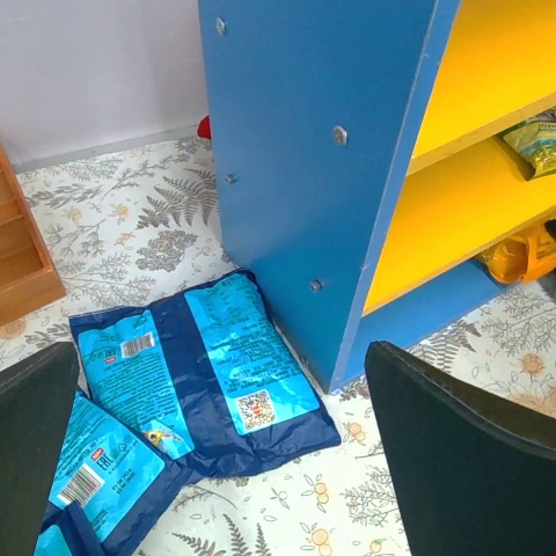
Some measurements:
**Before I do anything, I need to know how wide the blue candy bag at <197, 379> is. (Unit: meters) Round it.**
It's about 0.16 m across.

